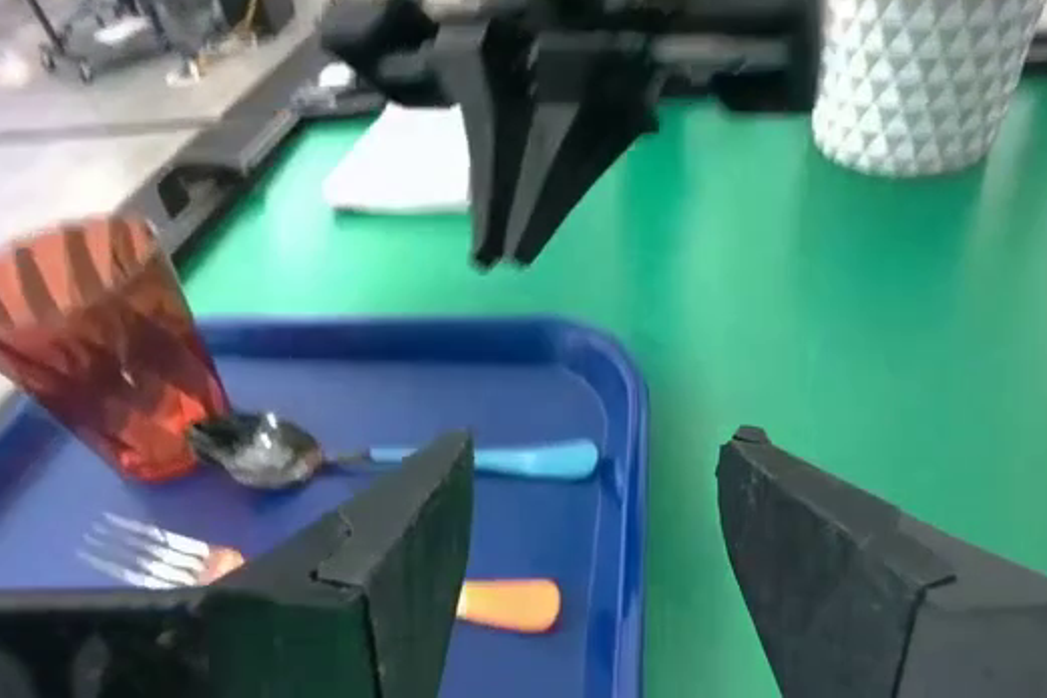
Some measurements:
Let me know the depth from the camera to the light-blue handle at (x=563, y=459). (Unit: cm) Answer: 33.0 centimetres
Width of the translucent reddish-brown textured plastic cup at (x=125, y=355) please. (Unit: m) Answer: 0.090 metres
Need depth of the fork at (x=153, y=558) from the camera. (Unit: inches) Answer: 12.7 inches
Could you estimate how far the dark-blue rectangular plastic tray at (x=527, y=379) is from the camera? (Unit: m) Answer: 0.384 metres
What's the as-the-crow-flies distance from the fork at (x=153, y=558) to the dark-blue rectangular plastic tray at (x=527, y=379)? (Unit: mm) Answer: 215 millimetres
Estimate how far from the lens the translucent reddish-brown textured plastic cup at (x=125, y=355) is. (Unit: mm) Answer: 312 millimetres
